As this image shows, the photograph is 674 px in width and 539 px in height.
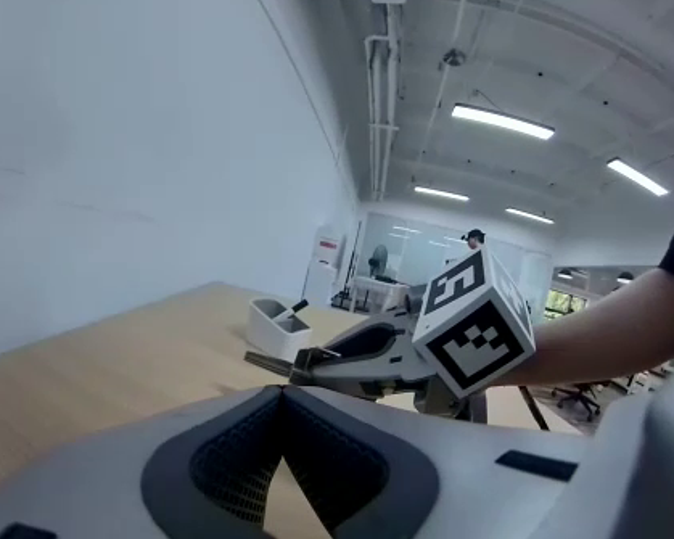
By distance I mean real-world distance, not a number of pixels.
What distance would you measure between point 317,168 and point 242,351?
218.1 cm

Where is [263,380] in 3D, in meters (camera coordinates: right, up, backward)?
(-0.114, -0.182, -0.361)

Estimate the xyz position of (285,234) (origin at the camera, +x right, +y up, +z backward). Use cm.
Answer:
(-39.3, 27.6, -183.8)

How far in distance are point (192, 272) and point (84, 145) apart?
2.028 ft

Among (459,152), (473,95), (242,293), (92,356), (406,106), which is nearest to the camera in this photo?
(92,356)

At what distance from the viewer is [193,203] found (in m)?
0.791

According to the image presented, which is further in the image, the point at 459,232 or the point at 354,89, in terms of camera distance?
the point at 459,232

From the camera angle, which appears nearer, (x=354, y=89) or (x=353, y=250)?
(x=354, y=89)

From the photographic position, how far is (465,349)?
0.159m

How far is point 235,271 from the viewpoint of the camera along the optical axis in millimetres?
1215

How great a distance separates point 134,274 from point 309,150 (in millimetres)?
1777

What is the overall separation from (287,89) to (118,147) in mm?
1227

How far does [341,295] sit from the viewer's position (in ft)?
15.879

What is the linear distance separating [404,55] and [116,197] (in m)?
3.654

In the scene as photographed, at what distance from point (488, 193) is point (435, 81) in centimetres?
293.8

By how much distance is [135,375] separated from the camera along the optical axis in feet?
0.811

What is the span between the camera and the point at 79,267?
0.399m

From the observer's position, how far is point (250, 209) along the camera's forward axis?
122.6cm

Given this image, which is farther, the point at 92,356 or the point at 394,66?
the point at 394,66

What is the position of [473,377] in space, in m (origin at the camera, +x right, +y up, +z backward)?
(0.101, -0.076, -0.163)

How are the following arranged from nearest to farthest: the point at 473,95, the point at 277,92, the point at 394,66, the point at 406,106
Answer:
the point at 277,92 < the point at 394,66 < the point at 473,95 < the point at 406,106

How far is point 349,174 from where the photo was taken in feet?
13.228

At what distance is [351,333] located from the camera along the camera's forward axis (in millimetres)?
268
